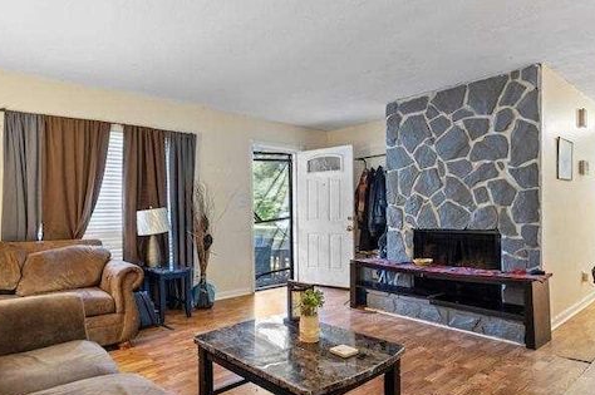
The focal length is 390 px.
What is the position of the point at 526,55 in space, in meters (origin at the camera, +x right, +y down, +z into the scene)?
(1.83, -1.13, 3.36)

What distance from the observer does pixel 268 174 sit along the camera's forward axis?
20.1 feet

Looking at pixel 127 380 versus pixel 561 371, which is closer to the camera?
pixel 127 380

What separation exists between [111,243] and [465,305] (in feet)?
11.5

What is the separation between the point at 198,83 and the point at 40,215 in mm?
1914

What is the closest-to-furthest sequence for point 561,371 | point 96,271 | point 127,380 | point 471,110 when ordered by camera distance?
1. point 127,380
2. point 561,371
3. point 96,271
4. point 471,110

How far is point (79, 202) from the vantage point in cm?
355

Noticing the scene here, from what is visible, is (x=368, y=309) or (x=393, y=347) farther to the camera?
(x=368, y=309)

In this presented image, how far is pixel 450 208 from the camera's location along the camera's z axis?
4.10 m

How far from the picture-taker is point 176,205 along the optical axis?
428 centimetres

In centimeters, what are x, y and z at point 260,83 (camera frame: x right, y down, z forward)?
(-38, -111, 383)

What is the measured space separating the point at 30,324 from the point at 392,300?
3.29m

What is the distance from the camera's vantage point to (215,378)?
244 cm

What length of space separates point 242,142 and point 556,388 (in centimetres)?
394

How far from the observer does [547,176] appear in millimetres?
3628

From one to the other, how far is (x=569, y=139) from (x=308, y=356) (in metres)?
3.71

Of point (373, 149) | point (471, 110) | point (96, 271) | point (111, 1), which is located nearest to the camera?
point (111, 1)

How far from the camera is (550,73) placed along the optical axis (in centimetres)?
370

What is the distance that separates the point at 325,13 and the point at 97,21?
1475mm

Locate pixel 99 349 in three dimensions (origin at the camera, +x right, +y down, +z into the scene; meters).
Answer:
(-0.97, 0.75, 1.80)

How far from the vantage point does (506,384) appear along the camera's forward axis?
8.16 ft

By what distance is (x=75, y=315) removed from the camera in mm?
1951

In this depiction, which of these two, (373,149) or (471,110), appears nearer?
(471,110)
